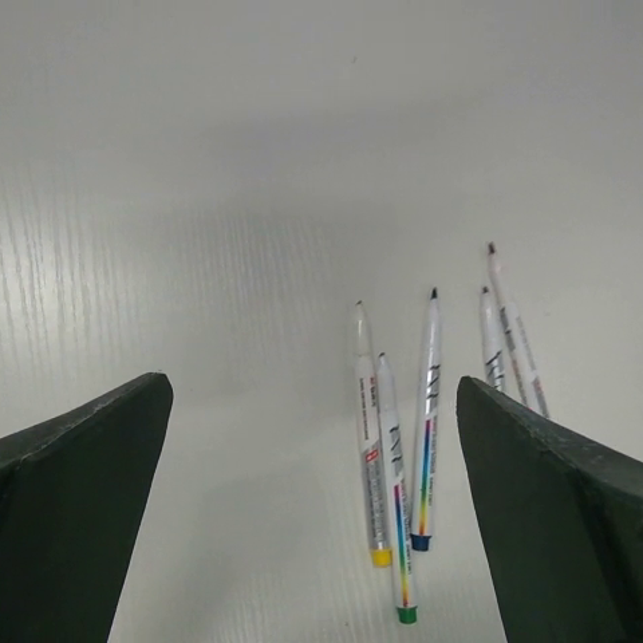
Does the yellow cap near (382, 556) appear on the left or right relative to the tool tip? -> right
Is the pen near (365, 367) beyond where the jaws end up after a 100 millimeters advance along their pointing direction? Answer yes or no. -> no
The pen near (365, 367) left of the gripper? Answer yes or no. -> no
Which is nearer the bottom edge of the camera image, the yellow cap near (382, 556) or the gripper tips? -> the yellow cap near (382, 556)
